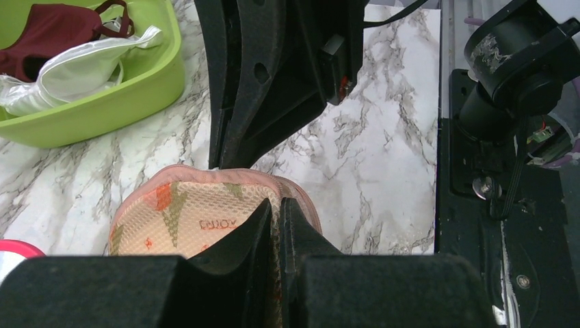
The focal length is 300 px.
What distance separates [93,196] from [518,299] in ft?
1.542

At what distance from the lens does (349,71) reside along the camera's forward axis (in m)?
0.158

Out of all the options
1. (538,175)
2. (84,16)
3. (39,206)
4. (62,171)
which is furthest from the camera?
(84,16)

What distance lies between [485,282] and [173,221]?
0.954 feet

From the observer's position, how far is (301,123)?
0.182m

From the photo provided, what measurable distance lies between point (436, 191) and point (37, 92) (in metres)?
0.483

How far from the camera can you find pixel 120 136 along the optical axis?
1.334 feet

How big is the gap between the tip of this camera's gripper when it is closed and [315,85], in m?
0.066

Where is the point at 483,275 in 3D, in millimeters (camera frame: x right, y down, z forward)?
(187, 105, 288)

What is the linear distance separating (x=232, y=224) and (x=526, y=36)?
0.285 meters

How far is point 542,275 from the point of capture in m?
0.279

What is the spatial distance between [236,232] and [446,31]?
517mm

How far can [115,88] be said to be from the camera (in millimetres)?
340

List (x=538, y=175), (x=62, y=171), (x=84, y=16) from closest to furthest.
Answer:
(x=538, y=175) → (x=62, y=171) → (x=84, y=16)

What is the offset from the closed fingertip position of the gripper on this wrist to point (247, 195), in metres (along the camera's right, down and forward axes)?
(-0.017, -0.004, 0.007)

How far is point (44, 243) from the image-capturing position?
33.4 centimetres

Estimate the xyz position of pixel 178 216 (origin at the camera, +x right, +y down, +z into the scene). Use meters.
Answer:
(-0.066, 0.028, 0.171)

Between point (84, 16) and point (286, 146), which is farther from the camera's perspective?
point (84, 16)

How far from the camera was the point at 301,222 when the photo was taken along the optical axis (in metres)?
0.108

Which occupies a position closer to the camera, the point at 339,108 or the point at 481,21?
the point at 339,108

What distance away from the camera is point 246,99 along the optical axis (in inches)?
5.48

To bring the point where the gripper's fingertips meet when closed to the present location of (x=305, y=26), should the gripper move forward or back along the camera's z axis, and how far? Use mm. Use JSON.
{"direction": "back", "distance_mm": 31}

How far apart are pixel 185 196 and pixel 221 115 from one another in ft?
0.171

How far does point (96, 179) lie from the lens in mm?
373

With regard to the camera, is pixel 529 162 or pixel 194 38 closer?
pixel 529 162

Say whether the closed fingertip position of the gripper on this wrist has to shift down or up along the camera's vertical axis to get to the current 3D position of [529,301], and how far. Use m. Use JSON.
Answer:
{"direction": "down", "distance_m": 0.104}

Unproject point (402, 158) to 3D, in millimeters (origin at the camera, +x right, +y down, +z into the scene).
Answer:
(133, -12, 359)
